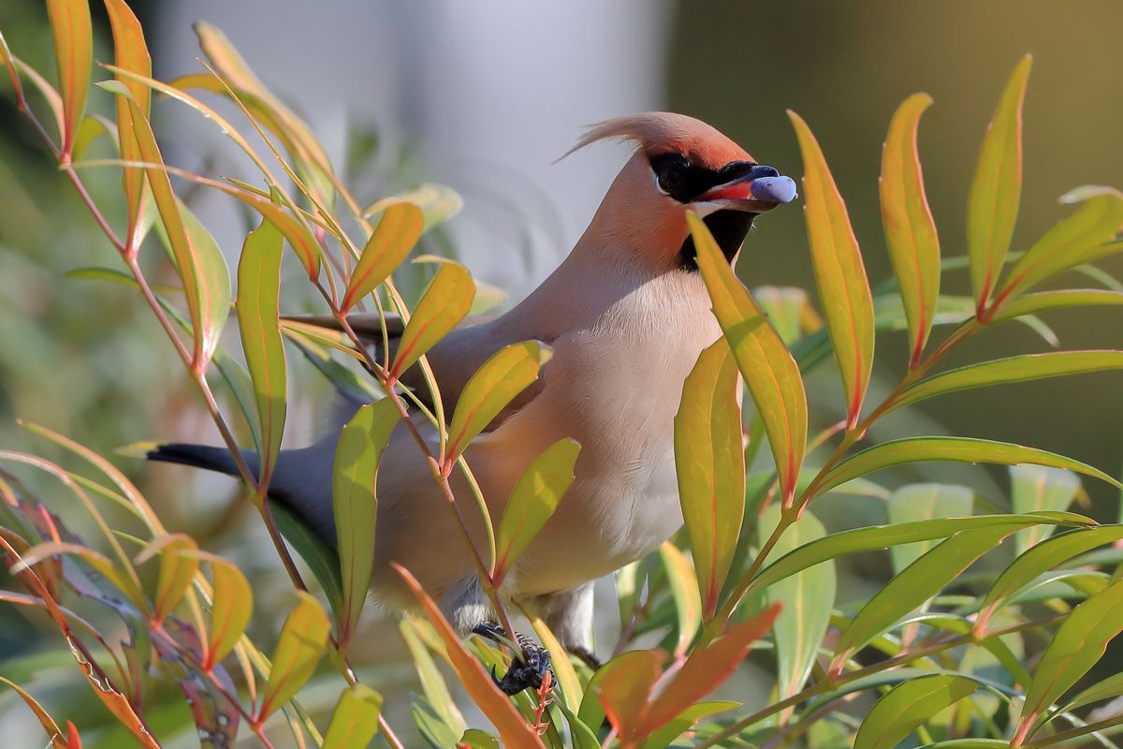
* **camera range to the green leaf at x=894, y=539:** 33 cm
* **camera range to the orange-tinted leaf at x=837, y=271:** 32 cm
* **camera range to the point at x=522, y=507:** 34 cm
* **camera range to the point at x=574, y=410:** 47 cm
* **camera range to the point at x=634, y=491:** 47 cm
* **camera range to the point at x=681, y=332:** 49 cm
